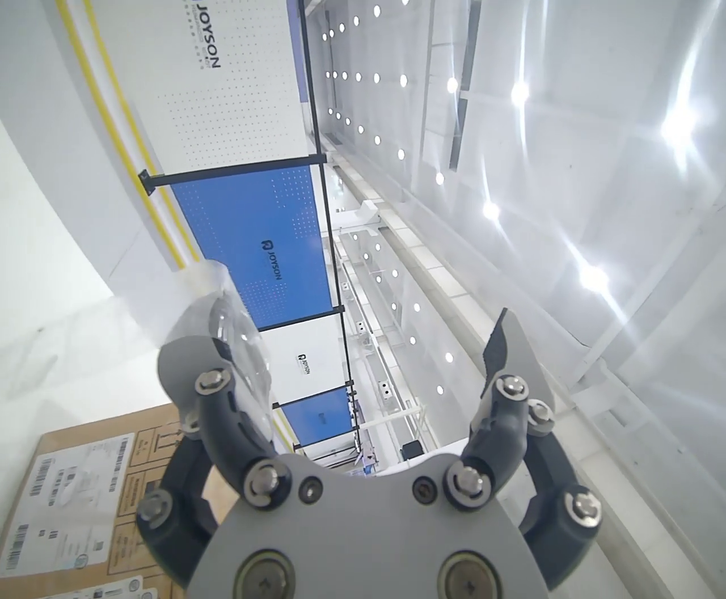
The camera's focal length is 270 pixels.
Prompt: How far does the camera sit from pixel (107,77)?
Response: 1.31 meters

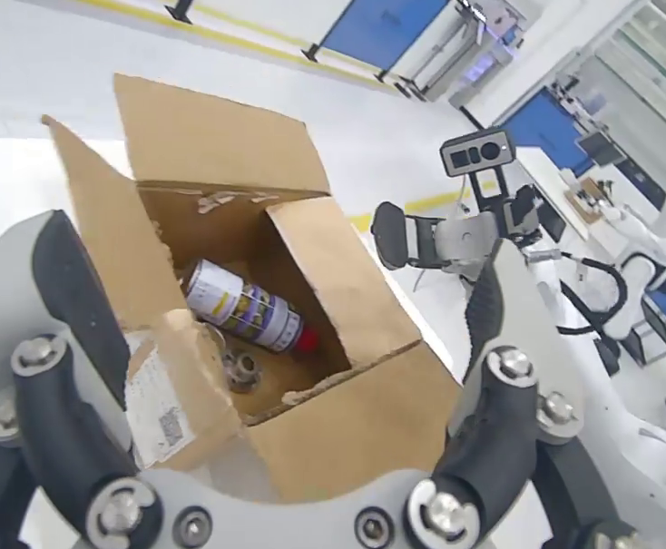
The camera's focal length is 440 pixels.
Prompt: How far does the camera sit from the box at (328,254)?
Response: 0.55 meters

